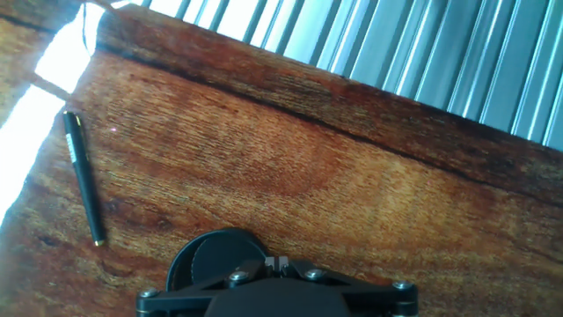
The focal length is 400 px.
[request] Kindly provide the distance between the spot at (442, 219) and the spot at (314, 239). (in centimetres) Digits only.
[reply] 14.3
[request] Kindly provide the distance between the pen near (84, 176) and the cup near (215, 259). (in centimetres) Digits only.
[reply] 16.3
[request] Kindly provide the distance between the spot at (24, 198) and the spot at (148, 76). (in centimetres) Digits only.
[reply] 17.8
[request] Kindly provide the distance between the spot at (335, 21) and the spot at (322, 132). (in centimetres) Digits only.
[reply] 13.2
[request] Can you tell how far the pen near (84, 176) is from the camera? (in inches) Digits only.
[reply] 16.1
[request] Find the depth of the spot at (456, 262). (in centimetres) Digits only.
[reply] 43.0
